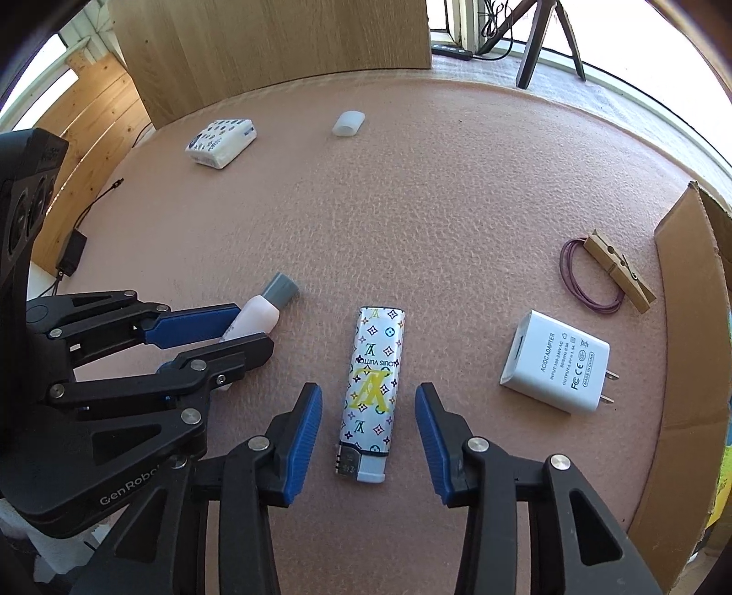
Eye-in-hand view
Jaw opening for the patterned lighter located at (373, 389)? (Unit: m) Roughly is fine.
0.02 m
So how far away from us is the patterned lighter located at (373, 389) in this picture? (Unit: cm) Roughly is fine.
12 cm
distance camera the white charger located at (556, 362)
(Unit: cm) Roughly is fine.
10 cm
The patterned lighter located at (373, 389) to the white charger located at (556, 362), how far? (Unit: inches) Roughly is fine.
3 in
